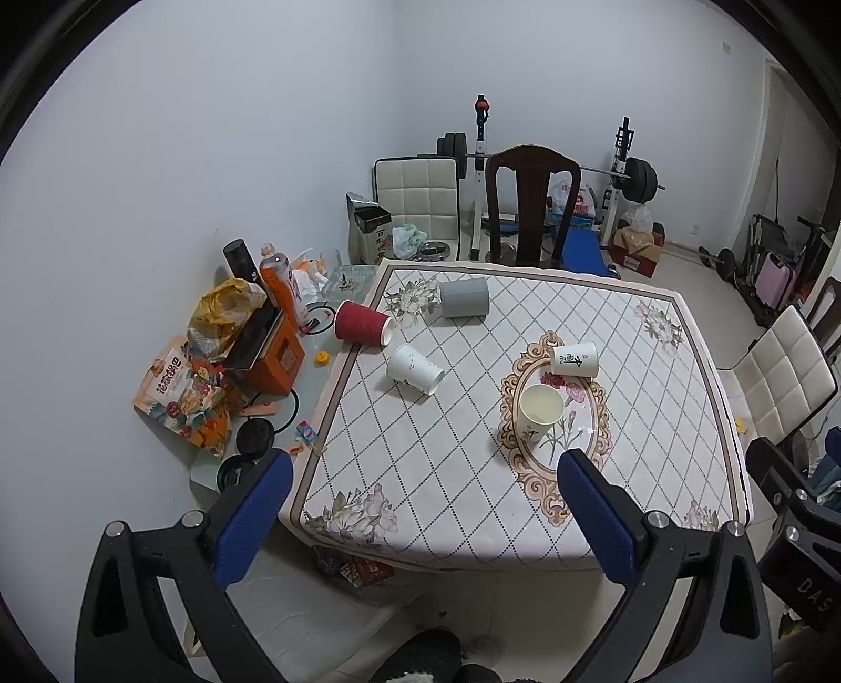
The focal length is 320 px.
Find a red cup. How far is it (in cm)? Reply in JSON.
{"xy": [357, 323], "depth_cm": 65.0}
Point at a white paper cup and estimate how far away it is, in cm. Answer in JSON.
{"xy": [407, 366], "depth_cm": 57.6}
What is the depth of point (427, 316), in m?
0.742
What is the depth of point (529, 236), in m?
1.333
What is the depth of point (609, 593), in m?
0.796
